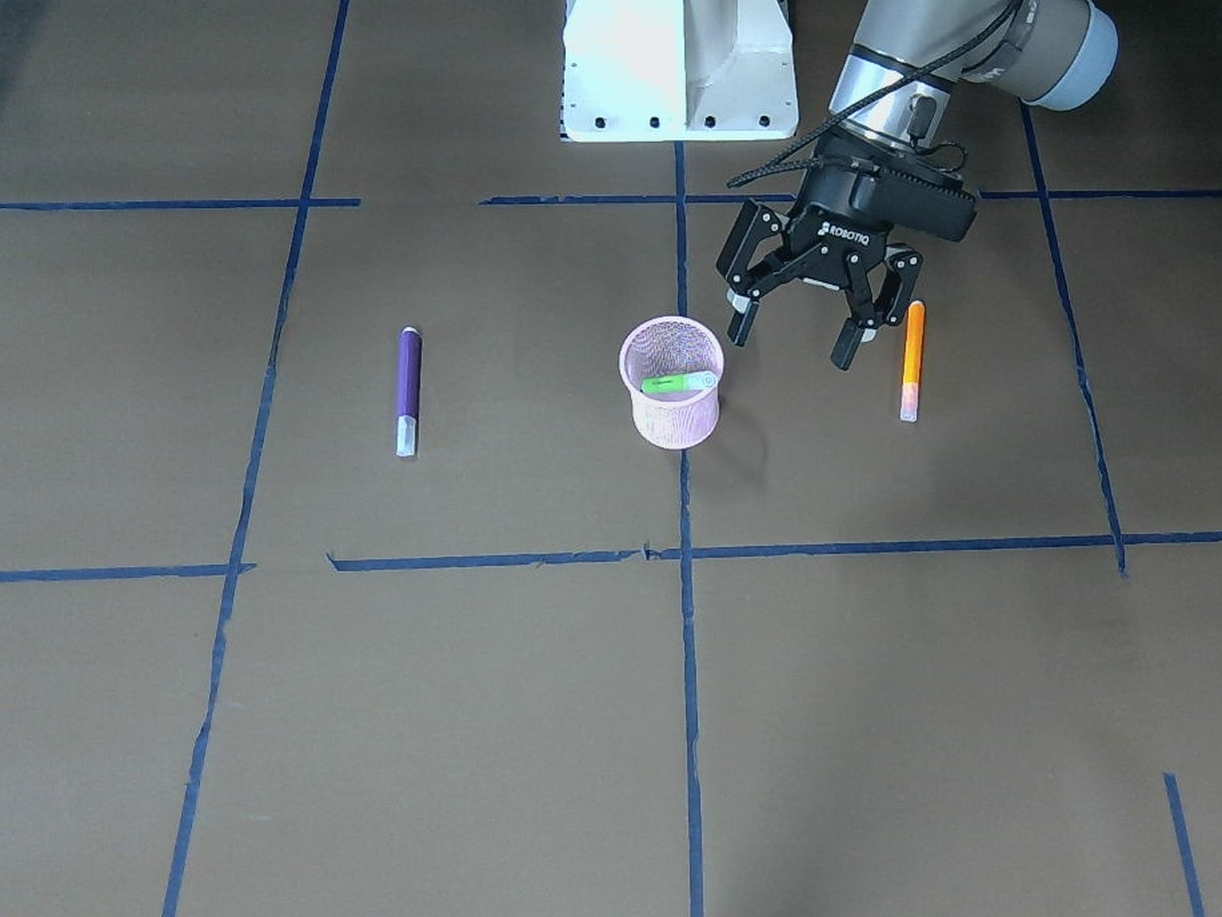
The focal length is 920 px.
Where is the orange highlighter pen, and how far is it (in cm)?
(917, 318), 93.8 cm
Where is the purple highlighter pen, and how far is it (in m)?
(410, 339), 0.902 m
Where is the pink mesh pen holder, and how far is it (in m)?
(670, 363), 0.896 m
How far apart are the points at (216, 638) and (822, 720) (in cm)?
52.0
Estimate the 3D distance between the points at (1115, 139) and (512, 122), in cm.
68.5
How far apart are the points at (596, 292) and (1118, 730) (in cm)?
63.5
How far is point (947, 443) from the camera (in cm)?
88.9
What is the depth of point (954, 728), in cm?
78.1
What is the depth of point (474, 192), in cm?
98.4
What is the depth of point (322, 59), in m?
1.056
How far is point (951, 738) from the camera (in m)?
0.778
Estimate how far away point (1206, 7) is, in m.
1.148
